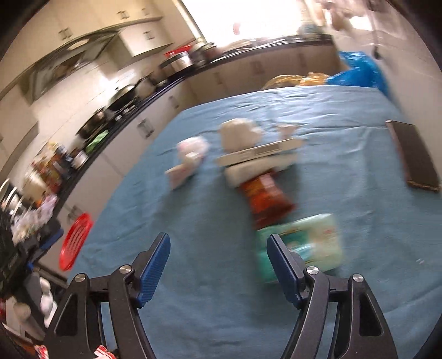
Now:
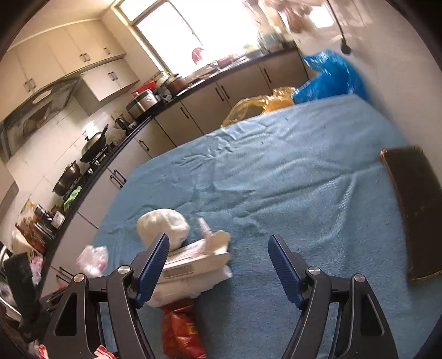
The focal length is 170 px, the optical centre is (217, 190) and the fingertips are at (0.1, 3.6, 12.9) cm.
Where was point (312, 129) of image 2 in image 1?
[344, 101]
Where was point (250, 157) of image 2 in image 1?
[298, 107]
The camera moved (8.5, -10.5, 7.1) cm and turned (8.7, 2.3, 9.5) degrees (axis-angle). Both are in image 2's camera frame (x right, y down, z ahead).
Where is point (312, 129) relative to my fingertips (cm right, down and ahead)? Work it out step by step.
Match in image 1: (344, 101)
Lens distortion: too large to triangulate
Depth by eye ≈ 24.5 cm
Right of the camera ≈ 16.2 cm
Down from the camera ≈ -10.4 cm
From the fingertips = (right, down, depth) - fingertips = (16.2, -10.4, 24.5) - (0.1, 3.6, 12.9) = (16.1, -14.0, 11.6) cm
If I closed now, would that point be between the fingertips? no
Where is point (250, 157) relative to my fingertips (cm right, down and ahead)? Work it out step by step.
Match in image 1: (298, 107)
Lens distortion: too large to triangulate
Depth by eye ≈ 27.7 cm
Right of the camera ≈ 5.4 cm
Down from the camera ≈ -5.6 cm
From the fingertips = (right, down, depth) - fingertips = (5.4, -5.6, 27.7) - (0.1, 3.6, 12.9) = (5.3, -9.2, 14.8) cm
If I closed now, would that point be between the fingertips? no
